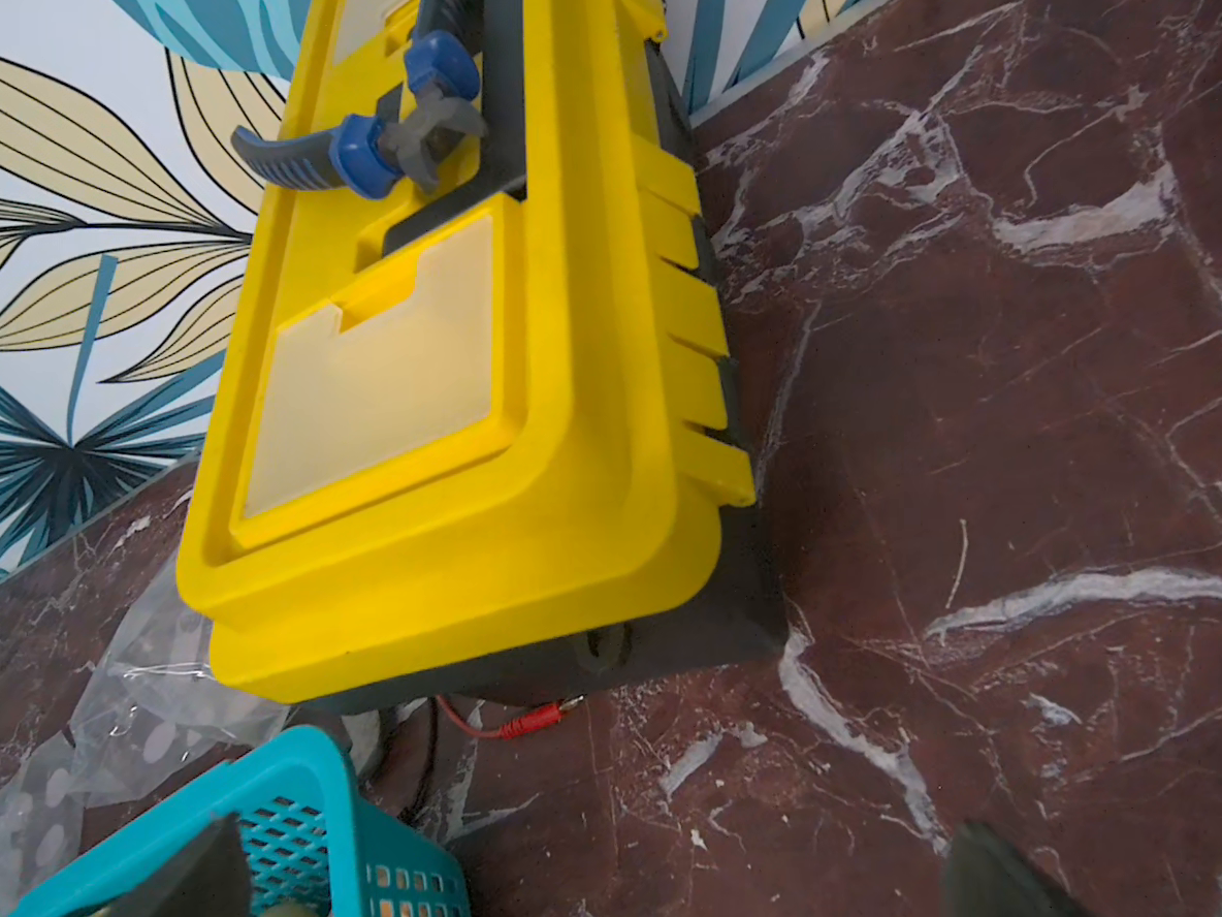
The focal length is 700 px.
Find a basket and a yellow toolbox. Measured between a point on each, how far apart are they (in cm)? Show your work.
Basket: pixel (334, 856), depth ≈ 23.5 cm
Yellow toolbox: pixel (473, 511), depth ≈ 16.1 cm
Offset in the image plane ≈ 12.8 cm
Depth offset = 23.5 − 16.1 = 7.4 cm
Straight-line distance = √(offset in the image plane² + depth offset²) = √(12.8² + 7.4²) = 14.8 cm
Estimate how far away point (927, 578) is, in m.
0.28
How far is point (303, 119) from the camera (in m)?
0.31
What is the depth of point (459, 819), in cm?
33.7
